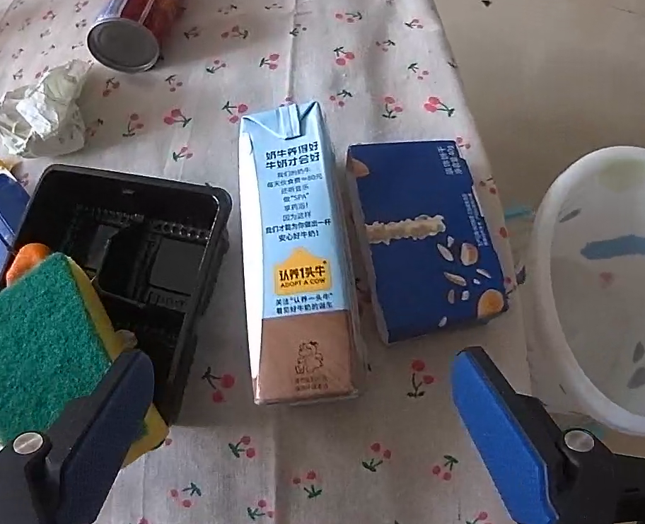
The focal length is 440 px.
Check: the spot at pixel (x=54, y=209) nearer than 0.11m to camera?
no

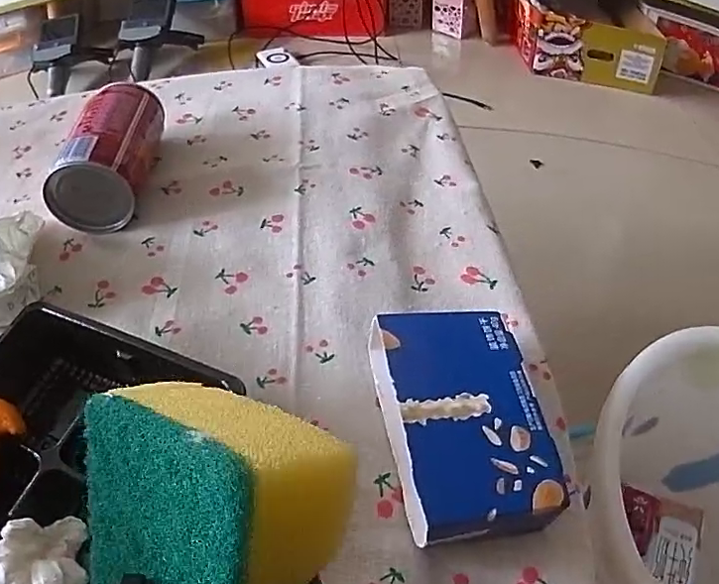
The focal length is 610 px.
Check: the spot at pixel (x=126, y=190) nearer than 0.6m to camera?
yes

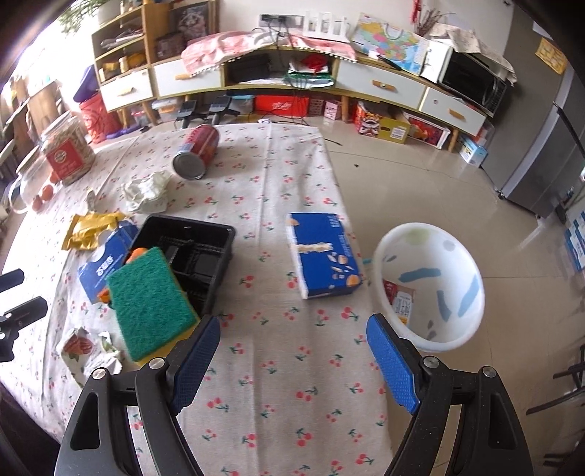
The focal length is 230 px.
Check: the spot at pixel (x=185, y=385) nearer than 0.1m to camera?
yes

